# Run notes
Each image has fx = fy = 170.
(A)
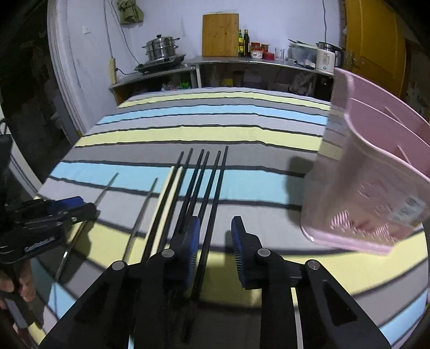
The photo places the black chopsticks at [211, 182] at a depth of 7.5 inches.
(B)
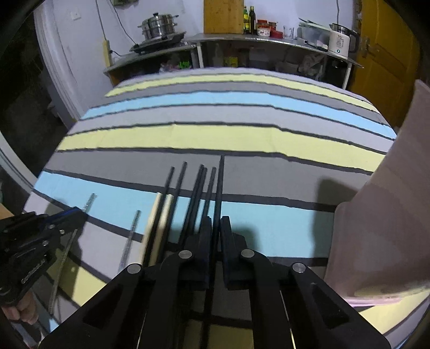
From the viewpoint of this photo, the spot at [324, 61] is 33.6 inches away.
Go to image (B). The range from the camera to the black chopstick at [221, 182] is 6.0 inches.
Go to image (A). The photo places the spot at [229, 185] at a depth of 7.3 inches.
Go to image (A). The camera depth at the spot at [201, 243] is 5.6 inches.
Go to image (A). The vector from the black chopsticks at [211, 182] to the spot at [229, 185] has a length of 0.8 inches.
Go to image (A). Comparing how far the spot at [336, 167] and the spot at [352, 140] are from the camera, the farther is the spot at [336, 167].
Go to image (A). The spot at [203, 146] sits 9.4 inches from the camera.
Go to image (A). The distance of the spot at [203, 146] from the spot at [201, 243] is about 5.6 inches.
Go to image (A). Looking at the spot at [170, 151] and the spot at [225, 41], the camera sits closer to the spot at [170, 151].
